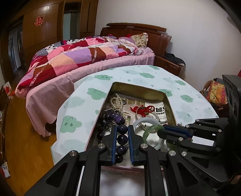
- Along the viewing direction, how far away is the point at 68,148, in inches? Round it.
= 5
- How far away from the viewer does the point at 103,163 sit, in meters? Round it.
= 0.06
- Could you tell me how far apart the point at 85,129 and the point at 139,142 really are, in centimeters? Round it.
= 12
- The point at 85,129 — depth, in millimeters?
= 168
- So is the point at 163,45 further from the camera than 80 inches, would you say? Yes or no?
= No
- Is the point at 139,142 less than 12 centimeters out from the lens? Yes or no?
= Yes
